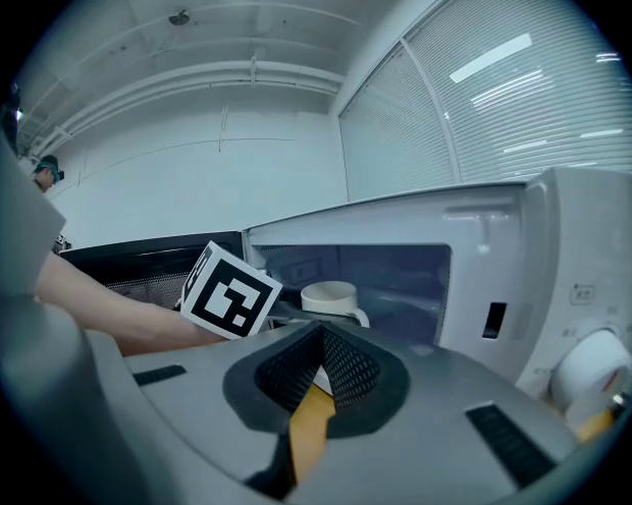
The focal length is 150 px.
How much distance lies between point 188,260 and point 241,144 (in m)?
1.964

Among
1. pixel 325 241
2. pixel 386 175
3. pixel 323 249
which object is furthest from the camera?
pixel 386 175

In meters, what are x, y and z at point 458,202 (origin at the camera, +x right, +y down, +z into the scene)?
(0.080, -0.028, 0.065)

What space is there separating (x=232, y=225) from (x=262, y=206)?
388 millimetres

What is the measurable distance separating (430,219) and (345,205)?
0.063m

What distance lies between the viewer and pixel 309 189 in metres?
1.764

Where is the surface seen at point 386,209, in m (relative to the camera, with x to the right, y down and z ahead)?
(0.048, -0.030, 0.097)

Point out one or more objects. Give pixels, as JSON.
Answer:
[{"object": "cup", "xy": [333, 296]}]

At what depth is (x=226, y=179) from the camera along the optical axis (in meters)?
1.503

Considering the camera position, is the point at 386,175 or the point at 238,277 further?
the point at 386,175

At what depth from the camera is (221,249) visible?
0.116 m

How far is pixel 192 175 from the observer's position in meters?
1.377

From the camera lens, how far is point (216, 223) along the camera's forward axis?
4.918 feet

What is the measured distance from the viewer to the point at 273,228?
21.0cm

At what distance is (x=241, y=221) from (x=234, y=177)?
516 millimetres

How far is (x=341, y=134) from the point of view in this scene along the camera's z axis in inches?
59.98

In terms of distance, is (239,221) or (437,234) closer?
(437,234)

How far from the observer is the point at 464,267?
68mm
